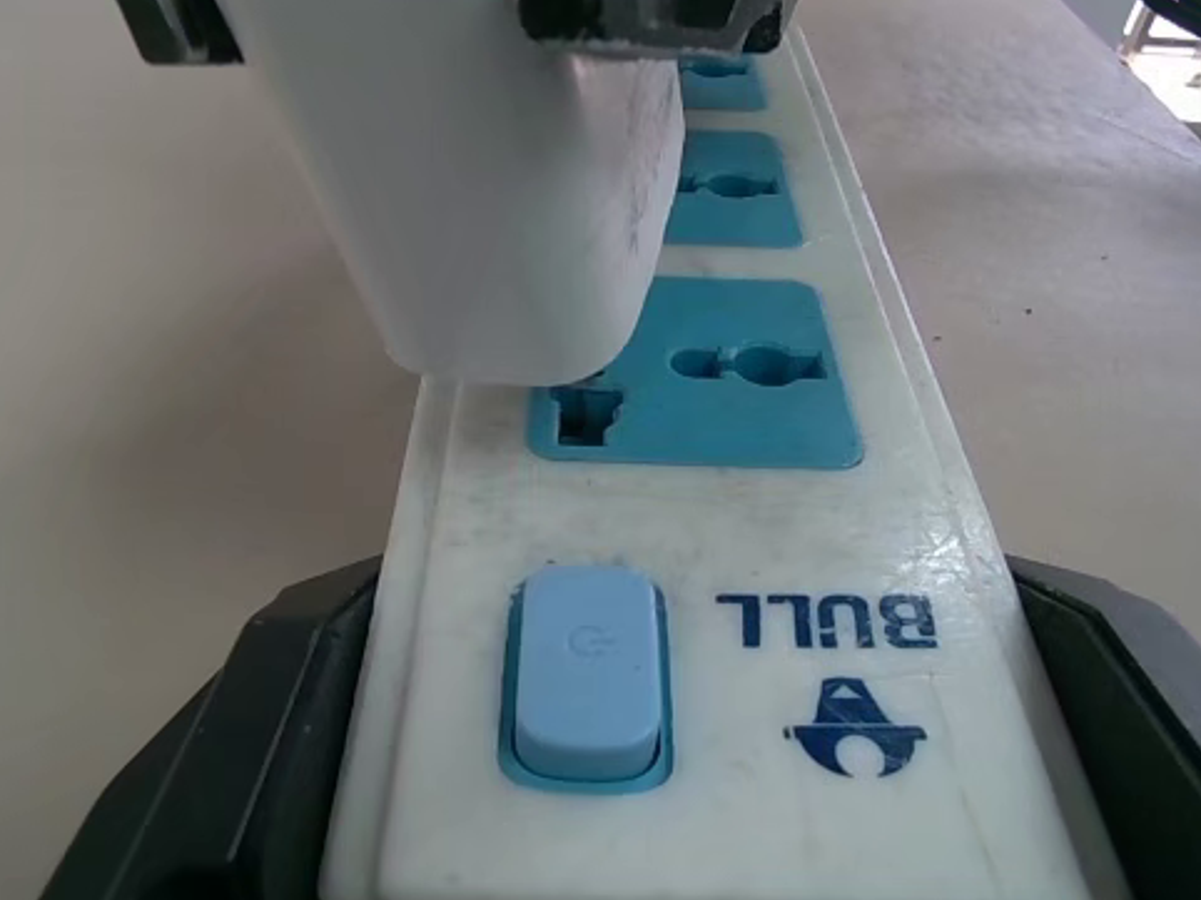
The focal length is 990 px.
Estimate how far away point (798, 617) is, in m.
0.081
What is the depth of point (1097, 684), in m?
0.073
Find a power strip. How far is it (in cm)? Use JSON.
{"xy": [863, 873], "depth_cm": 6.6}
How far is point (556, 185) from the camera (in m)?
0.066
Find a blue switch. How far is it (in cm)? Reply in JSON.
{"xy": [586, 729], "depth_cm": 6.8}
